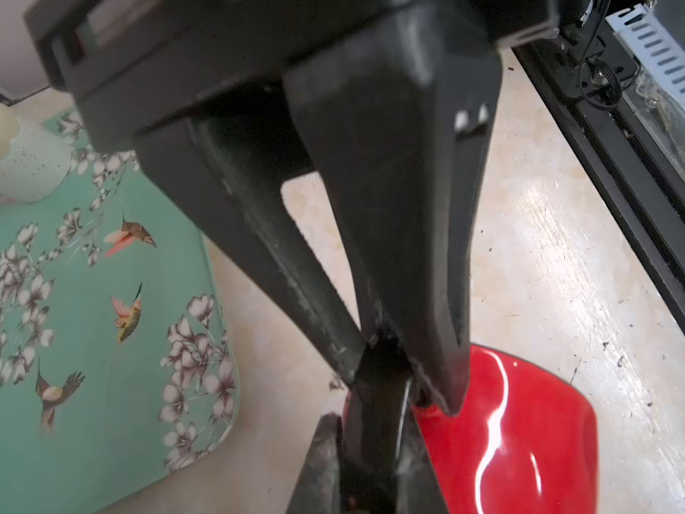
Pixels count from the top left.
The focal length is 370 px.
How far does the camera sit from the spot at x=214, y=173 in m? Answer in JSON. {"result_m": 0.062}
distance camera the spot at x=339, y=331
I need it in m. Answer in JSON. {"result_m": 0.080}
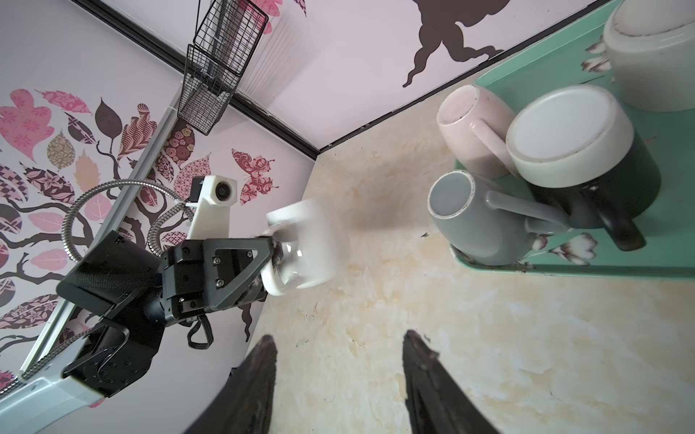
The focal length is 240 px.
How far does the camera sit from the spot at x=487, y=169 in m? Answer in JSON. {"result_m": 0.313}
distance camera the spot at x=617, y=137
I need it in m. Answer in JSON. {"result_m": 0.170}
